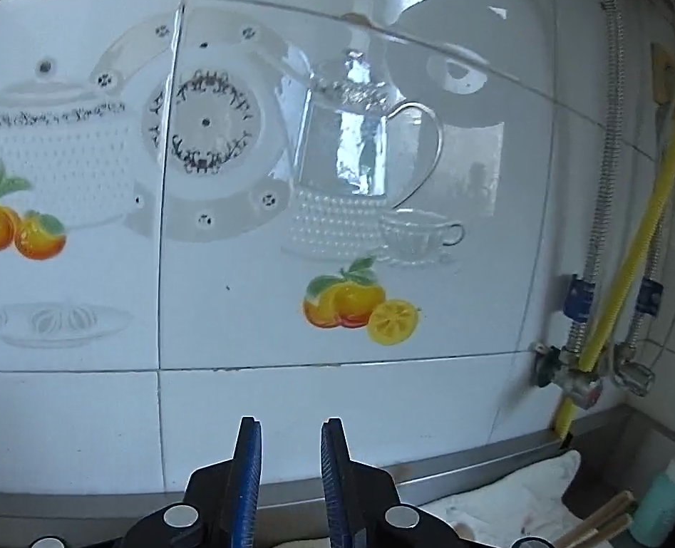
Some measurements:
the spot at (x=512, y=15) distance from lens = 12.9 inches.
the spot at (x=510, y=400) distance from lens = 17.0 inches.
the spot at (x=316, y=183) distance from lens = 11.5 inches.
the spot at (x=454, y=15) distance from lens = 12.0 inches.
